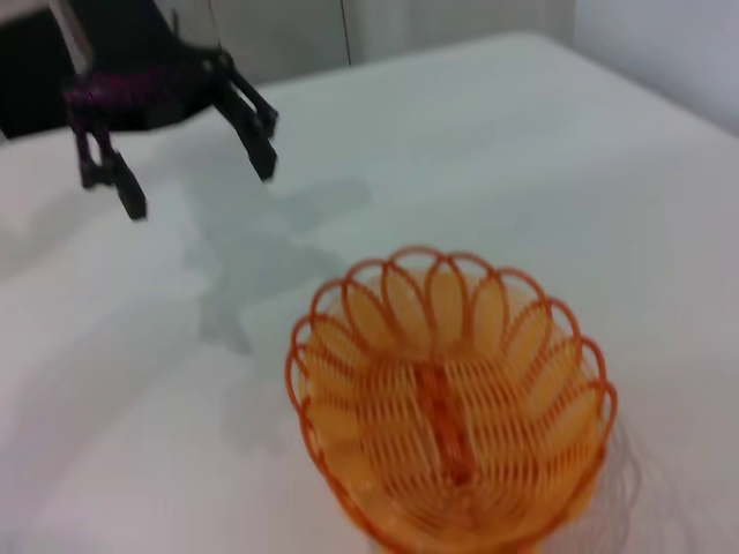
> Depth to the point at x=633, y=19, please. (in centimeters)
71.8 centimeters
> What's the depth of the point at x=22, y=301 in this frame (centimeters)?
47.5 centimeters
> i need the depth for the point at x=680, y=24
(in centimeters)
65.8 centimeters
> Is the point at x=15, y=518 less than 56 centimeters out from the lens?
yep
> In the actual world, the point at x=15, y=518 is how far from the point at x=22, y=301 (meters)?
0.183 meters
